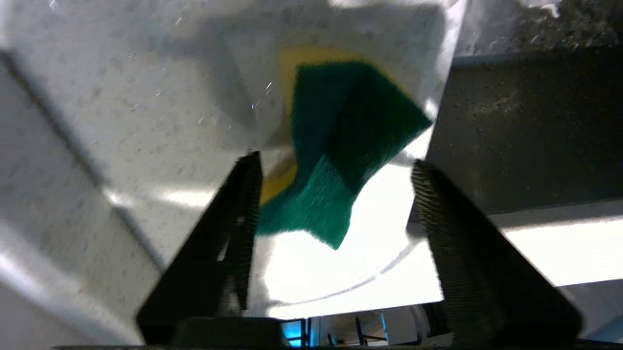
I need to know which is nearer the camera, the sponge located at (x=340, y=146) or the spot at (x=358, y=279).
sponge located at (x=340, y=146)
I need to know which is nearer the camera, the spot at (x=127, y=278) or the spot at (x=320, y=96).
spot at (x=320, y=96)
I need to know which is nearer the camera, the spot at (x=372, y=154) or the spot at (x=286, y=151).
spot at (x=372, y=154)
I need to know which is nearer the camera, the spot at (x=65, y=279) or the spot at (x=140, y=270).
spot at (x=65, y=279)
What's the 3D distance the sponge located at (x=340, y=146) to the spot at (x=127, y=278), in centimeters? A rough figure will do.
14
Now find how far the spot at (x=65, y=279) is from the spot at (x=372, y=154). I need it in centimeters. A rough figure will do.
14
The spot at (x=320, y=96) to the spot at (x=358, y=279), how far, in centimeters? A rough figure will do.
16
Between the spot at (x=140, y=270) and the spot at (x=286, y=151), what's the distance, in centimeters? A rough figure will do.
12
